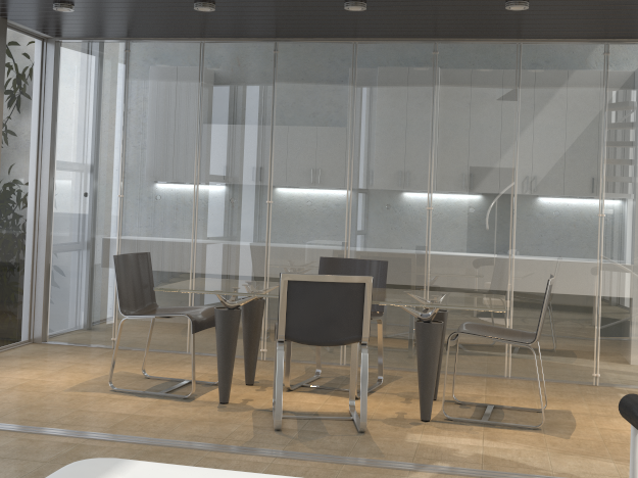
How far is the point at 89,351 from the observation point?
7.70 m

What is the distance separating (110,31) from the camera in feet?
24.4

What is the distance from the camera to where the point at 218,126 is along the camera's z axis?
7674 mm

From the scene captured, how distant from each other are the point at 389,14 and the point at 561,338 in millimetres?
2869

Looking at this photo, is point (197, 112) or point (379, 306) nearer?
point (379, 306)

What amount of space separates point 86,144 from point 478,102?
11.1 ft

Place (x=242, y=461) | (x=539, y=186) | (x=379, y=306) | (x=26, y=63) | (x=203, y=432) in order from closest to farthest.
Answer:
1. (x=242, y=461)
2. (x=203, y=432)
3. (x=379, y=306)
4. (x=539, y=186)
5. (x=26, y=63)

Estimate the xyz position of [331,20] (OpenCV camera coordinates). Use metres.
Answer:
(0.09, -1.63, 6.68)

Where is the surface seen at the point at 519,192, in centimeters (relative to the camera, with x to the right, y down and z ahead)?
(160, -37, 723)

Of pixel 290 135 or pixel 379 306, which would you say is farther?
pixel 290 135

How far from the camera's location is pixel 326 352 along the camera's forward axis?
7.56 meters

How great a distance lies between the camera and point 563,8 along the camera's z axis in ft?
19.6

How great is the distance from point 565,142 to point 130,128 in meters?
3.64

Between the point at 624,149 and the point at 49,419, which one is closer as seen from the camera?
the point at 49,419

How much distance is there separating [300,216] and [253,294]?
1847 millimetres

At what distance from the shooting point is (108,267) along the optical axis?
25.8 ft

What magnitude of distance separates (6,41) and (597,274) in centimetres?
511

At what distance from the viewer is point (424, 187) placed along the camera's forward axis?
7322mm

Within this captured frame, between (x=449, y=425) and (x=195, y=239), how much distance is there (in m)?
3.03

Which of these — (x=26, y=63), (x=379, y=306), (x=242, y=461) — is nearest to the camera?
(x=242, y=461)

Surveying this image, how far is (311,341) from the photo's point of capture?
210 inches

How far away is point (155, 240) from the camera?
7.80m

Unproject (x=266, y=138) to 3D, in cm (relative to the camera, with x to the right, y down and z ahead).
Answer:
(-44, -84, 756)
